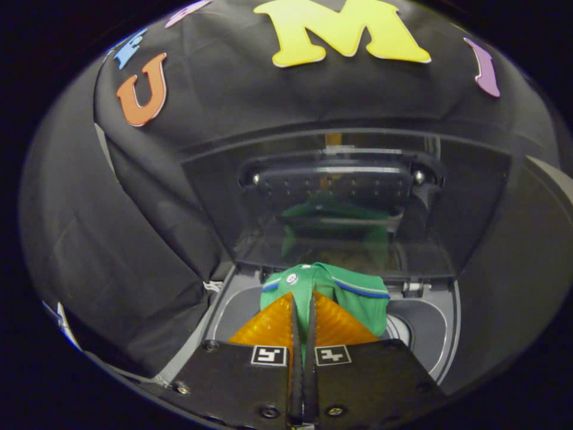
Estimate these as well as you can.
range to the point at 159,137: 488 millimeters
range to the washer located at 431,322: 161 millimeters
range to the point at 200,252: 907 millimeters
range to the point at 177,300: 857 millimeters
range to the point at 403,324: 206 millimeters
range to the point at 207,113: 423 millimeters
